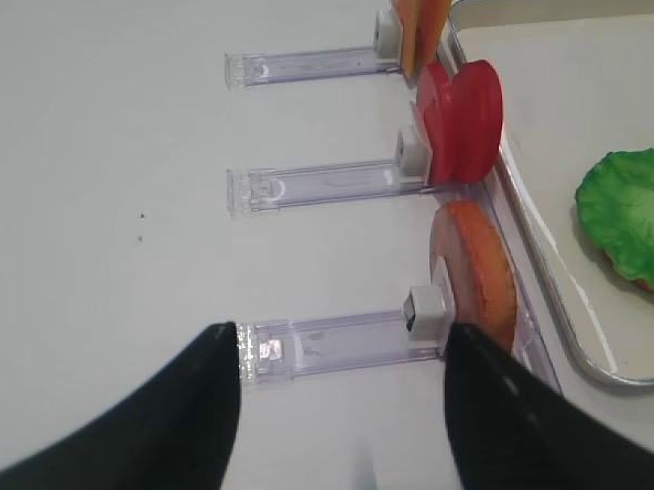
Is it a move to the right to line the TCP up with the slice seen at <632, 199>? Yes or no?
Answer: Yes
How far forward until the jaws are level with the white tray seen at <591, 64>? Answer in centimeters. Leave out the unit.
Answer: 38.2
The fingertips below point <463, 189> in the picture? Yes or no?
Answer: Yes
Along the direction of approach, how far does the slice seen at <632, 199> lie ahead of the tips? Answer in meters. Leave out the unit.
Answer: 0.241
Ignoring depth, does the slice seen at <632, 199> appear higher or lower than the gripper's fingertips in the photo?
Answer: Higher
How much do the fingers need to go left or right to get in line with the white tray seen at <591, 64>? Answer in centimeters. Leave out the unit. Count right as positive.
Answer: 22.1
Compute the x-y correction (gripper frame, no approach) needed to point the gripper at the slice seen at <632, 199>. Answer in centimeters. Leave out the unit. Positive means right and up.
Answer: [19.8, -5.0]
